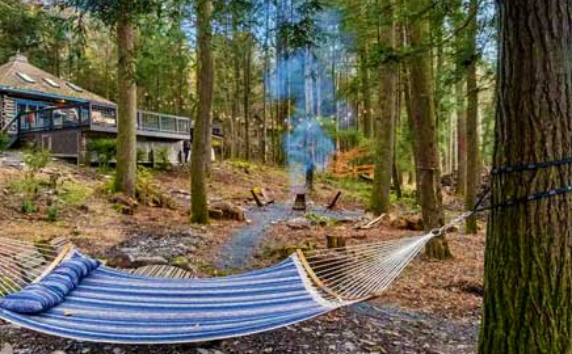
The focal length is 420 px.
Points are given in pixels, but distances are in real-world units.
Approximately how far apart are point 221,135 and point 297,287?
16.7 meters

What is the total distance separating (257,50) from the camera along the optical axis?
51.6 ft

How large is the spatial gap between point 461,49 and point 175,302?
3.30m

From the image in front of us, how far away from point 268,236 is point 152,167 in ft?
22.4

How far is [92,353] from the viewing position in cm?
216

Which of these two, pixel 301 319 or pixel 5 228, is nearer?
pixel 301 319

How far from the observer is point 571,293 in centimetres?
185

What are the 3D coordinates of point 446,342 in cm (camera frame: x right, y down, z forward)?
(90, 96, 273)

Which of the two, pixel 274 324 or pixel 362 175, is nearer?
pixel 274 324

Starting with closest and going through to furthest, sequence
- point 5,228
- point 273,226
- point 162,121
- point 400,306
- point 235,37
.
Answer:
1. point 400,306
2. point 5,228
3. point 273,226
4. point 235,37
5. point 162,121

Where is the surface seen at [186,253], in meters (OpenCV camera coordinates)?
(-1.10, 0.83, 4.46)

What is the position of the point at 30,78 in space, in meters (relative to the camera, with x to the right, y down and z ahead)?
(-8.36, -3.24, 12.29)

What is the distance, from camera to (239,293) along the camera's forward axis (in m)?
2.39

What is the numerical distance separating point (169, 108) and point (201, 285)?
57.6 ft

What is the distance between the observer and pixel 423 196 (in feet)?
15.7

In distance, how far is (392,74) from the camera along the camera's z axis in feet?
20.4

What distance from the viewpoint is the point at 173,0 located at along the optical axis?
328cm

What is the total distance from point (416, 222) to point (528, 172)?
189 inches

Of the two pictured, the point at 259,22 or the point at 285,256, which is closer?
the point at 259,22

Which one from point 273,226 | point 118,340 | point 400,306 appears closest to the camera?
point 118,340

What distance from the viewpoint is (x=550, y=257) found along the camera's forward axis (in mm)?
1813

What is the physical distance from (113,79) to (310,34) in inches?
673

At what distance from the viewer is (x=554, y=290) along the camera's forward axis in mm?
1825
